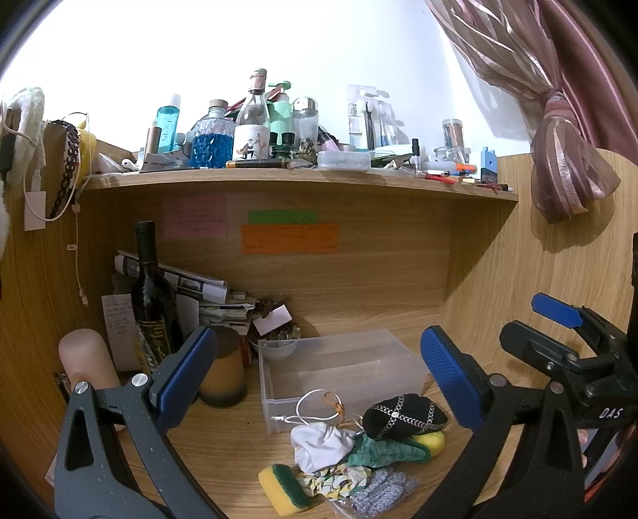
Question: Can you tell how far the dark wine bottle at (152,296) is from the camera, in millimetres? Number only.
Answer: 266

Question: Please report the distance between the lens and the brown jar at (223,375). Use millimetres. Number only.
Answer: 306

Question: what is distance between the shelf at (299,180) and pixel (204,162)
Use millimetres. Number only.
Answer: 132

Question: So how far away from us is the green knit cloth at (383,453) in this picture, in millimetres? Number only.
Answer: 201

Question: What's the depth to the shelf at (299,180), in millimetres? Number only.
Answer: 278

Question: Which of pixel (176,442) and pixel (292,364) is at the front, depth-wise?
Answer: pixel (176,442)

